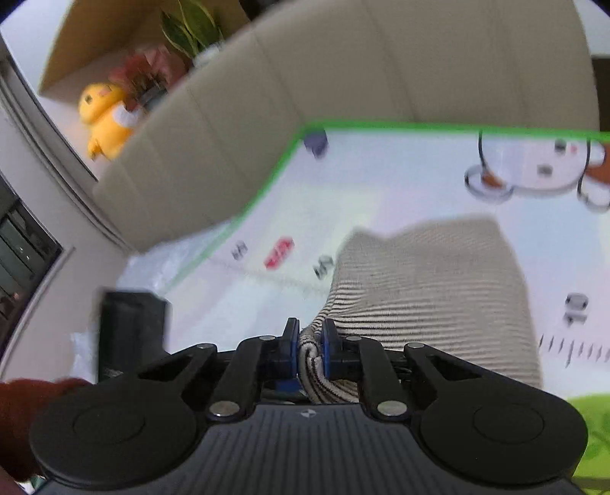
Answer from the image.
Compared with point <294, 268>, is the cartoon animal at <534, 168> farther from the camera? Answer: no
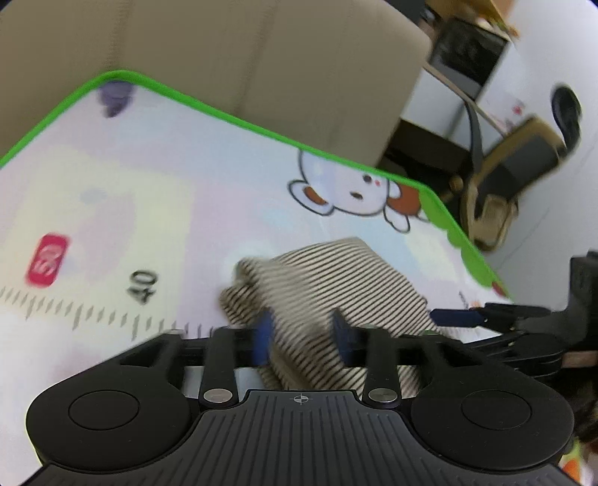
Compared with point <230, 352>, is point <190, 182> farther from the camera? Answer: yes
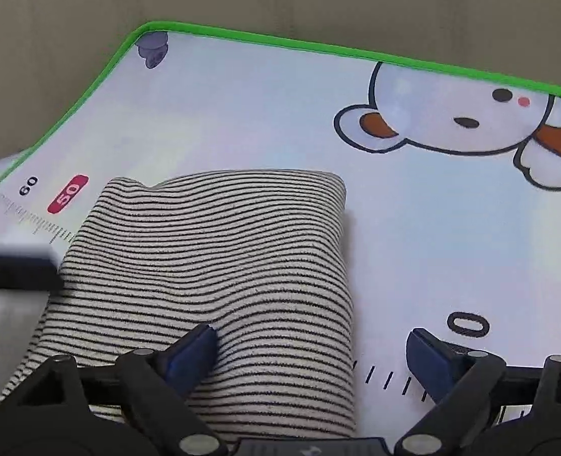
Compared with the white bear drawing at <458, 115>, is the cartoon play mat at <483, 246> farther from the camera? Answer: no
